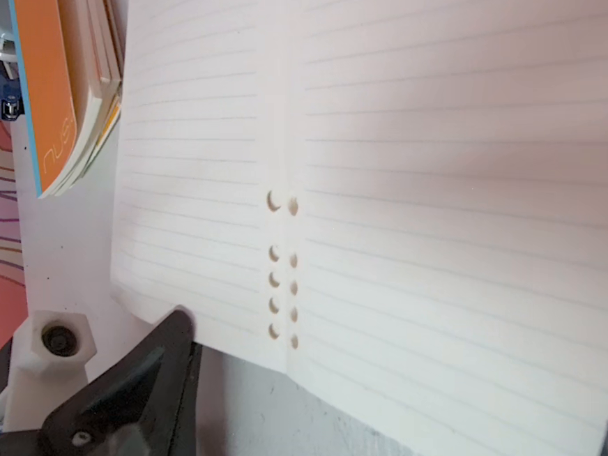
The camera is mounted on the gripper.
The range offset of the spot at pixel (291, 412) beyond the spot at pixel (544, 436) is 8.8 centimetres.
The distance from the camera to the spot at pixel (203, 209) is 23.2 centimetres.
The spot at pixel (150, 345) is at a depth of 23.2 centimetres.
Of the spot at pixel (77, 108) and the spot at pixel (530, 373), the one farther from the camera is the spot at pixel (77, 108).
The distance between the lens and the spot at pixel (14, 85) is 54.6 centimetres.
